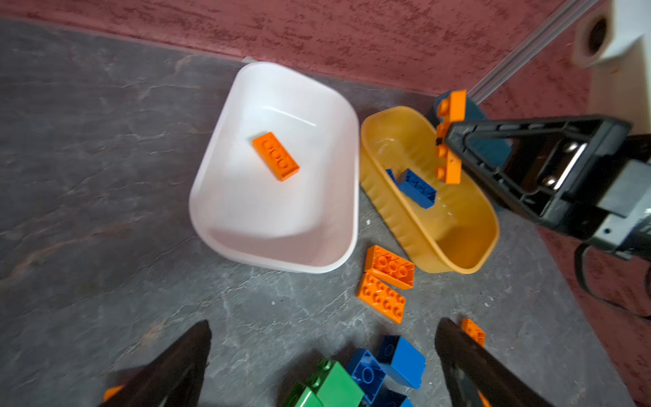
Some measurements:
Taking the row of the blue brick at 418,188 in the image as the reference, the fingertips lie below it.
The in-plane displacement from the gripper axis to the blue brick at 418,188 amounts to 16.1cm right and 6.3cm down.
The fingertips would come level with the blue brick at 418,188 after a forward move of 28.3cm.
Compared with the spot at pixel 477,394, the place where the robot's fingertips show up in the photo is higher.
